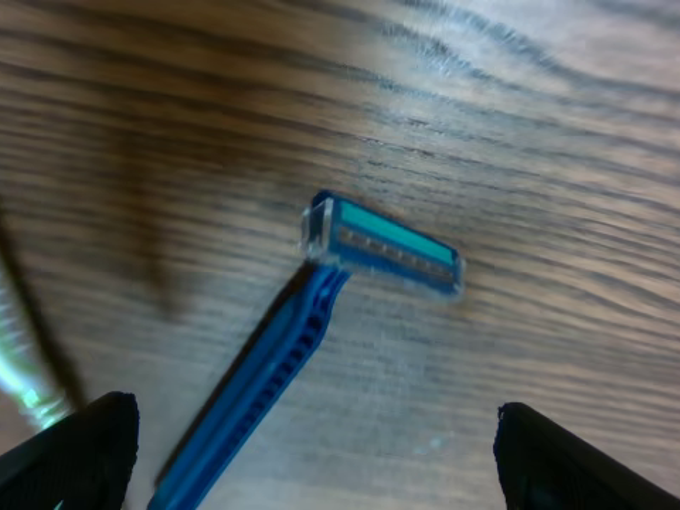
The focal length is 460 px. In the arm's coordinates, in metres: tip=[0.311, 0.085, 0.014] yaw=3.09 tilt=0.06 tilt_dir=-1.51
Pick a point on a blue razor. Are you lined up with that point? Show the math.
Blue razor: pixel (356, 241)
Where the gripper would land: (311, 356)
Offset right in the image ≈ 0.008 m
Offset up in the image ≈ 0.039 m
Image right, in the arm's axes = (cos(yaw), sin(yaw)) = (cos(3.09), sin(3.09)) = (-0.999, 0.052)
Image up, in the arm's axes = (-sin(yaw), cos(yaw)) = (-0.052, -0.999)
Move = offset right × image right + offset up × image up = 0.008 × (-0.999, 0.052) + 0.039 × (-0.052, -0.999) = (-0.010, -0.039) m
Goal = tip + move = (0.311, 0.085) + (-0.010, -0.039) = (0.301, 0.046) m
Distance to move = √((-0.010)² + (-0.039)²) = 0.040 m
Lined up (within 0.02 m)? 0.040 ≥ 0.02, so no
